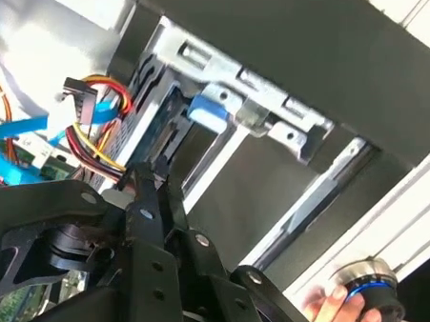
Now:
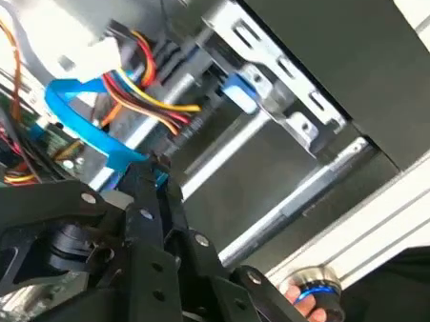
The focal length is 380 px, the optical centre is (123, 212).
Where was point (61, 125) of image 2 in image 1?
[63, 157]
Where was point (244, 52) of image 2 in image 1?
[199, 73]
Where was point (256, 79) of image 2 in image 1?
[222, 96]
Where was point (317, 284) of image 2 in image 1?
[367, 279]
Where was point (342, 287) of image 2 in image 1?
[398, 279]
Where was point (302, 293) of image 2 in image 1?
[352, 291]
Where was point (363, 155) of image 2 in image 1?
[362, 158]
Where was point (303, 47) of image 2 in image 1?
[260, 58]
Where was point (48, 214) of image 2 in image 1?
on the gripper
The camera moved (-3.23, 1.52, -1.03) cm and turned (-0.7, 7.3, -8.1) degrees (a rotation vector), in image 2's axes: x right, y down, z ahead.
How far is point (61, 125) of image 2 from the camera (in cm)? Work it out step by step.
Same point in image 1: (63, 157)
Lens distortion: small
With the camera's turn undone = (63, 157) rotated by (0.7, -7.3, 8.1) degrees = (21, 139)
Shift in x = 21 - 61 = -40 px
Pixels from centre = 21 - 123 = -102 px
Depth = (focal length * move right - pixels from centre * move ahead) / shift = (380 * (-3.23) - (-102) * (-1.03)) / (-40) = (-1227.4 - 105.06) / (-40) = -1332.46 / (-40) = 33.3 cm
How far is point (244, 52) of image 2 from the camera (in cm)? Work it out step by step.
Same point in image 1: (199, 73)
Lens distortion: small
With the camera's turn undone = (199, 73) rotated by (0.7, -7.3, 8.1) degrees = (169, 79)
Shift in x = 169 - 244 = -75 px
Pixels from centre = 169 - 123 = 46 px
Depth = (focal length * move right - pixels from centre * move ahead) / shift = (380 * (-3.23) - 46 * (-1.03)) / (-75) = (-1227.4 - (-47.38)) / (-75) = -1180.02 / (-75) = 15.7 cm
